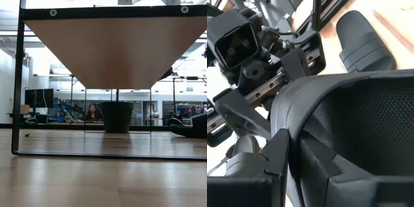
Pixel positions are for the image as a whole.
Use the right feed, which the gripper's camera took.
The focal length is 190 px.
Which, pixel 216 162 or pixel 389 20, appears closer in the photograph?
pixel 389 20

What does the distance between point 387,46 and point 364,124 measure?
0.39 meters

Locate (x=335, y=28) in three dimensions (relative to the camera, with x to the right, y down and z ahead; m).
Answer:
(0.069, -0.209, 0.559)

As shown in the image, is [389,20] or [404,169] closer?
[404,169]

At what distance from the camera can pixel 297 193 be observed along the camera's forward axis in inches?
3.73

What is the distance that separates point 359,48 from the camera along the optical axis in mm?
464

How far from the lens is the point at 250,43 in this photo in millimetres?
174

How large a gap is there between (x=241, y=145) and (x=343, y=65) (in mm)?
335

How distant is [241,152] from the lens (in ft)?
1.42

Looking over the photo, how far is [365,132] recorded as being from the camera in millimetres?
142

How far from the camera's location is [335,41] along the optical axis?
0.58 m

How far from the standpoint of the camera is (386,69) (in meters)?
0.44

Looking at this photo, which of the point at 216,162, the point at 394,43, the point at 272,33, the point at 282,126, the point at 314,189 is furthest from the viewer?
the point at 216,162

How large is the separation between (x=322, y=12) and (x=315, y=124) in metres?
0.55

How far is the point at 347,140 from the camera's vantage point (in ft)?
0.47

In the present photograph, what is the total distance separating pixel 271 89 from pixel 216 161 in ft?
9.60

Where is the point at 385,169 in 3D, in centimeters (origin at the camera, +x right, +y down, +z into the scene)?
(5.1, 4.6, 14.3)
